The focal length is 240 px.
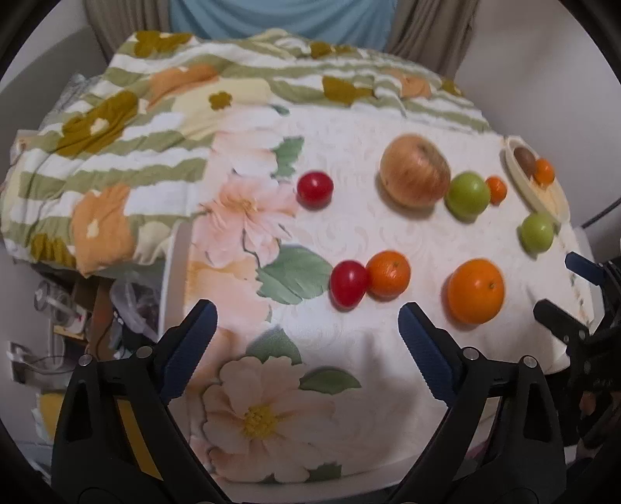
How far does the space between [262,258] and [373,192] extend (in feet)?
0.418

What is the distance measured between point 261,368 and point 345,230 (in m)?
0.132

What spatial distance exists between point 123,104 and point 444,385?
0.914 metres

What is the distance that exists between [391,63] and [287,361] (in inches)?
49.68

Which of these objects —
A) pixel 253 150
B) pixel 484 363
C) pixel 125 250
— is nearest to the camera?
pixel 484 363

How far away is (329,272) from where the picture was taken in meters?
0.188

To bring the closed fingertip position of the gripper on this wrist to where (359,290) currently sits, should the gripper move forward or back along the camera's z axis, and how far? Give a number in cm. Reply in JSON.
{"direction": "forward", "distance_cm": 3.1}

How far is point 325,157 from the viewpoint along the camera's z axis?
0.814 ft

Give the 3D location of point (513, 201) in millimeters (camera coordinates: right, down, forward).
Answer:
(319, -58, 268)

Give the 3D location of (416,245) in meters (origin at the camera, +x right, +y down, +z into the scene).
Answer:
(0.101, 0.008, 0.209)

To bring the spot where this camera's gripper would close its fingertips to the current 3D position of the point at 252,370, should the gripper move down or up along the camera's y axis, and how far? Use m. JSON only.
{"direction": "down", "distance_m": 0.058}

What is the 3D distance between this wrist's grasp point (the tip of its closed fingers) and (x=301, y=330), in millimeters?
47

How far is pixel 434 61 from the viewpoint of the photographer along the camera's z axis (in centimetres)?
104.4

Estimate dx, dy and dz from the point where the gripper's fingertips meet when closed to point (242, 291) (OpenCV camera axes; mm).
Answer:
(-50, 6, 42)

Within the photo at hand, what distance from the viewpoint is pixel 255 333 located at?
160 mm

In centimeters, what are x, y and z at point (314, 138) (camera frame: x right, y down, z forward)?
(0.7, -11.5, 26.1)

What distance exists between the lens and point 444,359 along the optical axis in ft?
0.218

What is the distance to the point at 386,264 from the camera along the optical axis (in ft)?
0.545

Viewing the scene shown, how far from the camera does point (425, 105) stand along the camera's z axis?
733mm

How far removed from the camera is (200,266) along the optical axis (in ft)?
0.568

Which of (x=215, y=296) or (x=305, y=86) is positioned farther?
(x=305, y=86)

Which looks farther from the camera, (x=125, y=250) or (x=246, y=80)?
(x=246, y=80)

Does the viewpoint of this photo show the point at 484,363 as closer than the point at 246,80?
Yes

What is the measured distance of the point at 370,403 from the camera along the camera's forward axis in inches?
5.58

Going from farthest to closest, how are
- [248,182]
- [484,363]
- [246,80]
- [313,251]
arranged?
[246,80], [248,182], [313,251], [484,363]

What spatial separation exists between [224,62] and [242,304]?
802mm

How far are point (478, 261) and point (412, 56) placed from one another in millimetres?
1505
